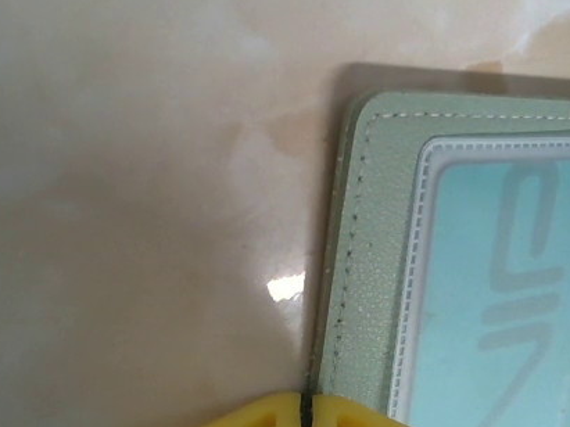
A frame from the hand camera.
remaining fingertip advance to the teal card located at [513, 304]?

about 1.9 cm

If we only count the gripper's forward direction, how far is the card holder located at [375, 247] from the fingertips?

about 0.7 cm

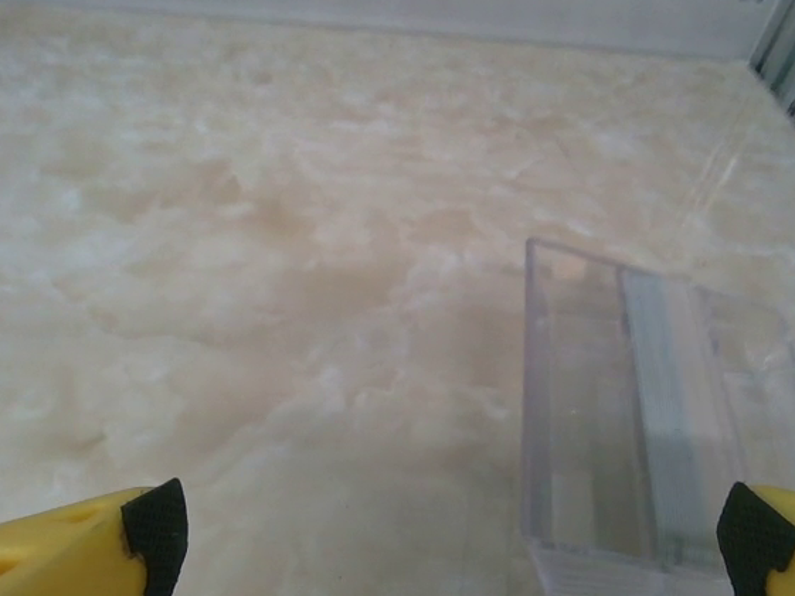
remaining fingertip advance to the credit cards located at [661, 440]?

about 10.3 cm

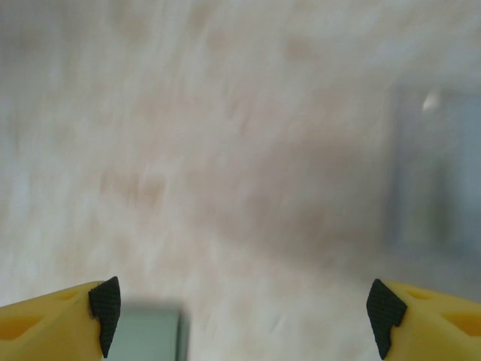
remaining fingertip advance to the card holder located at [150, 335]?

about 8.1 cm

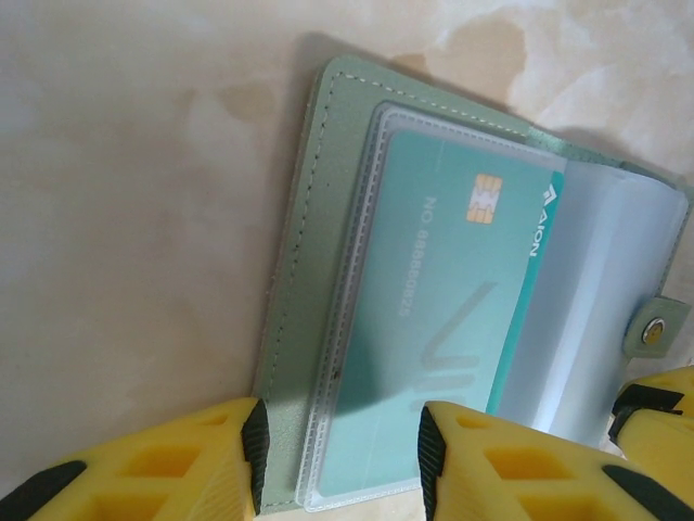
remaining fingertip advance to the teal card located at [445, 304]?

about 1.9 cm

